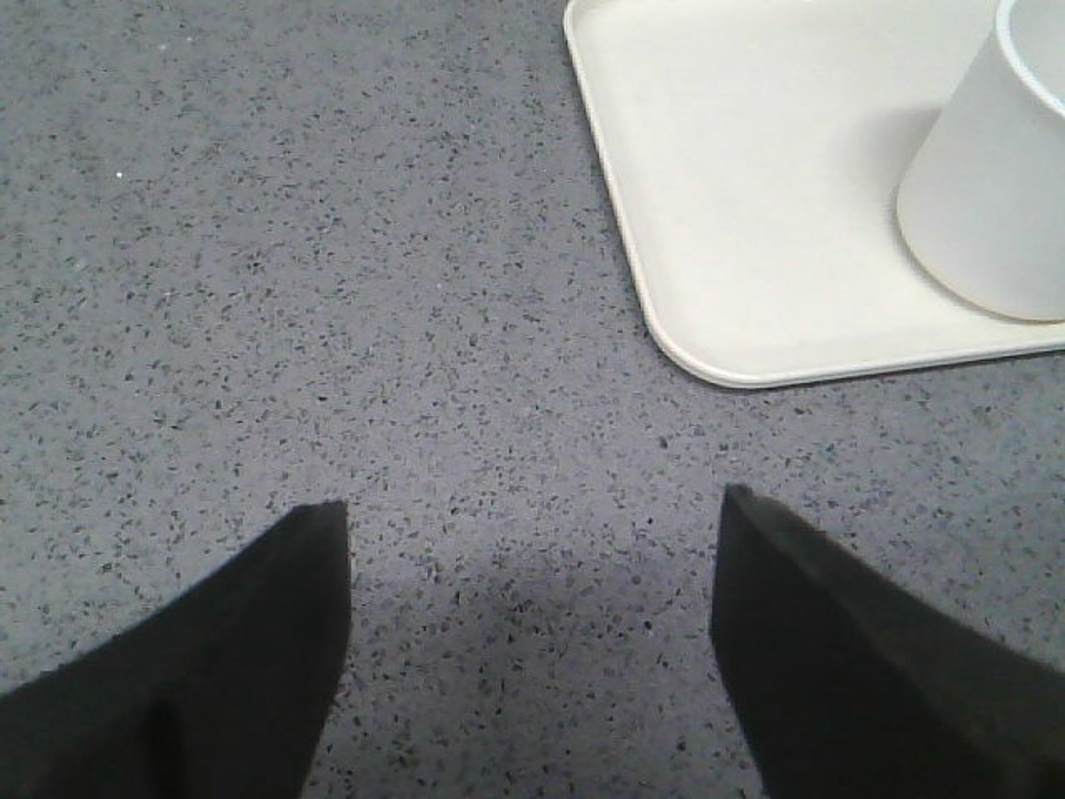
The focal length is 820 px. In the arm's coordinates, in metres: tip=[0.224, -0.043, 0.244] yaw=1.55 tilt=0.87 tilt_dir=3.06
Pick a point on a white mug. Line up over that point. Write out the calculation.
White mug: pixel (982, 190)
Where the gripper would land: (478, 709)
Gap right in the image: about 0.153 m
Gap up in the image: about 0.156 m
Image right, in the arm's axes = (cos(yaw), sin(yaw)) = (cos(1.55), sin(1.55)) = (0.021, 1.000)
Image up, in the arm's axes = (-sin(yaw), cos(yaw)) = (-1.000, 0.021)
Move = gap right * image right + gap up * image up = 0.153 * (0.021, 1.000) + 0.156 * (-1.000, 0.021) = (-0.153, 0.156) m
Target = tip + move = (0.224, -0.043) + (-0.153, 0.156) = (0.071, 0.113) m
Distance to move = sqrt((-0.153)^2 + 0.156^2) = 0.219 m
Already lined up (within 0.02 m)? 0.219 >= 0.02, so no
